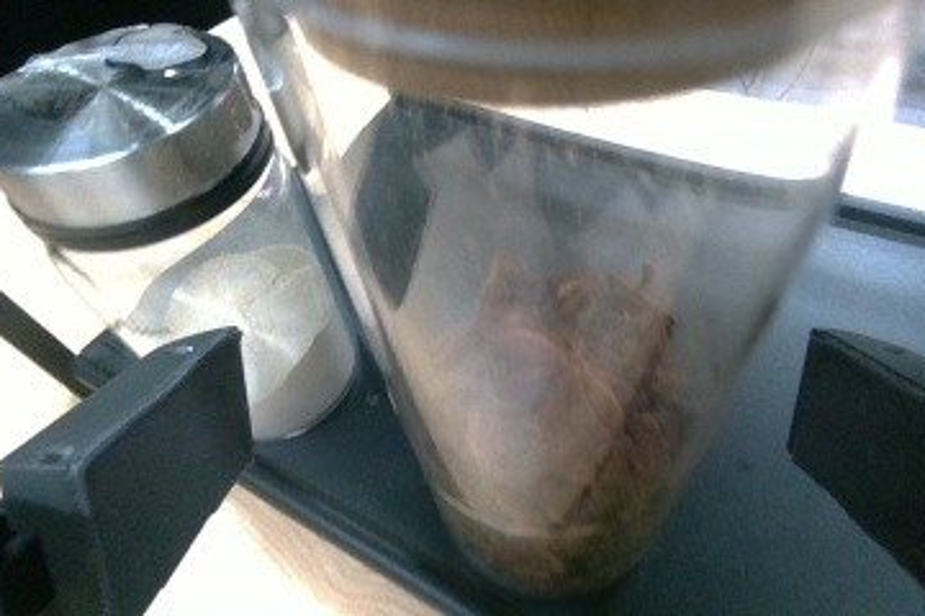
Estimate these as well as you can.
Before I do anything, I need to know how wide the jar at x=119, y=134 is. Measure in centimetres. 5.4 cm
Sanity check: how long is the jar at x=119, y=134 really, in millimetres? 115 mm
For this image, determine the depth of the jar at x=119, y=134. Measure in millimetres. 104 mm
